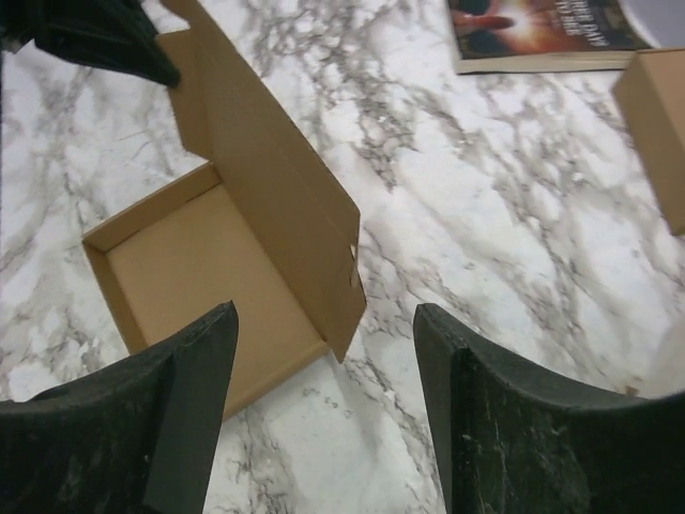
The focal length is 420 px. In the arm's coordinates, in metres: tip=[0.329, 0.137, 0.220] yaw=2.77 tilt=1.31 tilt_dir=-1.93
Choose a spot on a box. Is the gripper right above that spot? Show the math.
Box: pixel (255, 230)
Going straight down, the gripper lands at: (337, 390)
Offset right in the picture ≈ -0.074 m
Offset up in the picture ≈ 0.138 m
Picture right, in the arm's axes = (cos(yaw), sin(yaw)) = (cos(2.77), sin(2.77)) = (-0.932, 0.363)
Picture up, in the arm's axes = (-sin(yaw), cos(yaw)) = (-0.363, -0.932)
Move = offset right × picture right + offset up × picture up = -0.074 × (-0.932, 0.363) + 0.138 × (-0.363, -0.932) = (0.019, -0.155) m
Target = tip + move = (0.329, 0.137) + (0.019, -0.155) = (0.348, -0.018) m
Distance to move = √(0.019² + (-0.155)²) = 0.156 m
Lined up (within 0.02 m)? 0.156 ≥ 0.02, so no
